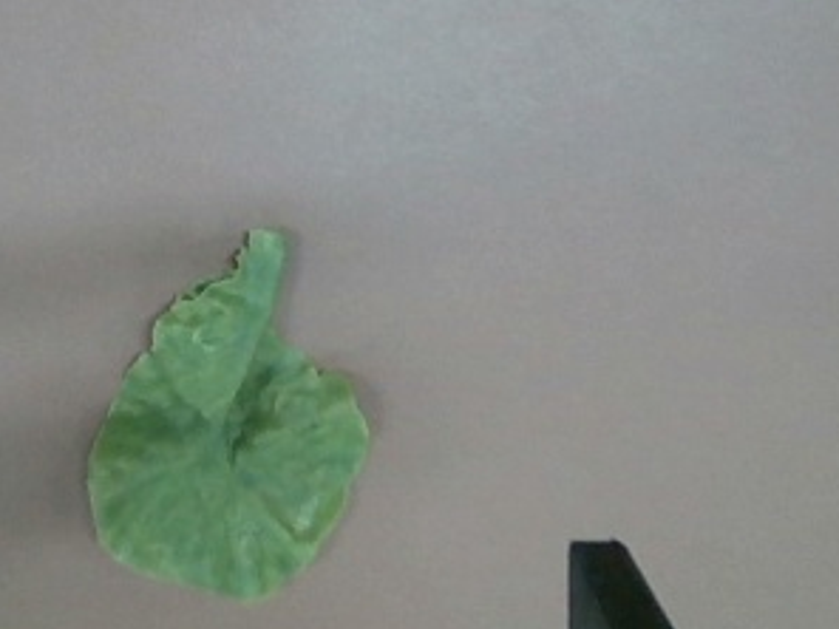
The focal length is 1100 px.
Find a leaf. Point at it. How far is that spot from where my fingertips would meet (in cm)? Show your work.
Where the fingertips would meet: pixel (248, 559), depth ≈ 16.4 cm
Leaf: pixel (231, 446), depth ≈ 45.2 cm
Forward = object depth - fingertip depth = 45.2 - 16.4 = 28.8 cm
Right of the fingertips ≈ -2.6 cm
Down from the fingertips ≈ 5.8 cm
Total distance = √(forward² + right² + down²) = √(28.8² + (-2.6)² + 5.8²) = 29.5 cm
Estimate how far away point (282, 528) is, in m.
0.451
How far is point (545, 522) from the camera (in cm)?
45.4
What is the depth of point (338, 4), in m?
0.445
